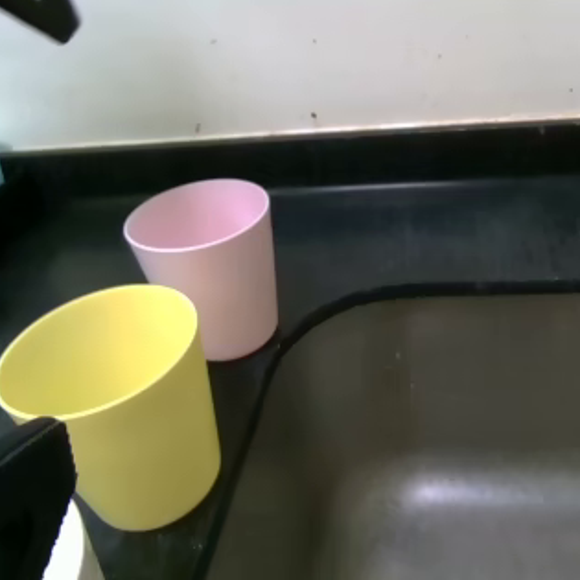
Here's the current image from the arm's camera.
<question>Sharing only one half of the picture, left or right, which half would mostly show the yellow cup at x=102, y=369?</question>
<answer>Left</answer>
<question>From the camera's view, the space between the pink cup at x=201, y=227 and the yellow cup at x=102, y=369 lies on which side of the yellow cup at x=102, y=369, right or left?</question>
<answer>Right</answer>
<question>Say someone nudges the pink cup at x=201, y=227 straight away from the middle of the picture. Would it slide left or right?</question>
<answer>Left</answer>
